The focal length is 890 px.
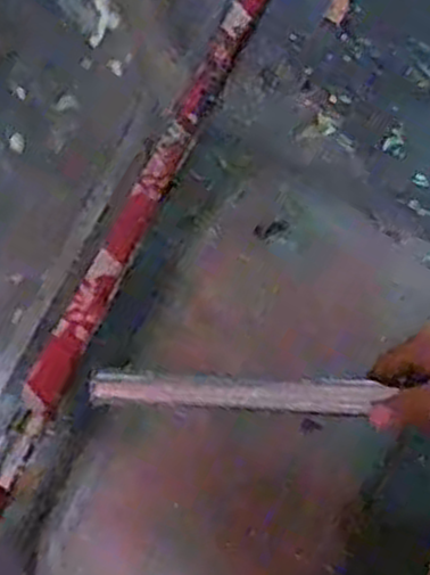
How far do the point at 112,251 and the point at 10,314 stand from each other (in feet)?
0.501

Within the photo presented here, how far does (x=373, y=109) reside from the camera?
2.895ft

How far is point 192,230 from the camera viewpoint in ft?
2.784

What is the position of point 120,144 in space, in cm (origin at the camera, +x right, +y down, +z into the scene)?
(-8.0, -12.2, 77.9)

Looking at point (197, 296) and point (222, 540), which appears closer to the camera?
point (222, 540)

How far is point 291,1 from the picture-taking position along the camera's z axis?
0.928 metres

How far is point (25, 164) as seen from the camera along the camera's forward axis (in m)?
0.685

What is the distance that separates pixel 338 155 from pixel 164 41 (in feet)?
0.638

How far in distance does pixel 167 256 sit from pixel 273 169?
5.13 inches

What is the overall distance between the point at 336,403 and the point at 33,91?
0.315m

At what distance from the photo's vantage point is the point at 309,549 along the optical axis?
0.770 metres

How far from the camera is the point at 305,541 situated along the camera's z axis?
30.45 inches

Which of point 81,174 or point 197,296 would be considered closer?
point 81,174

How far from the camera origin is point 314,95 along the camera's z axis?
0.889 metres

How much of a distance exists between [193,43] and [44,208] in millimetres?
240

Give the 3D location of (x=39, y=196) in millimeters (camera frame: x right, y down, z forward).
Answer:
(-135, -70, 708)

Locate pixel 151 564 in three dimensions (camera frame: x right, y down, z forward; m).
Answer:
(-0.054, 0.236, 0.754)

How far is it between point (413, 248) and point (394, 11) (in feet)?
0.889

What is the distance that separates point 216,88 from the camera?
87.5cm

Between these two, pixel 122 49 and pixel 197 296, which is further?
pixel 197 296

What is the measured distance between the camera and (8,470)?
769 millimetres
